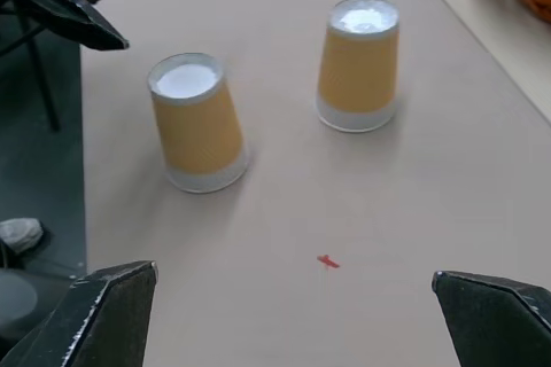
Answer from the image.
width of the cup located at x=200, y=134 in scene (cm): 5.8
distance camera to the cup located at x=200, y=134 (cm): 32.5
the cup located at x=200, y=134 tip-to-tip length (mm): 101
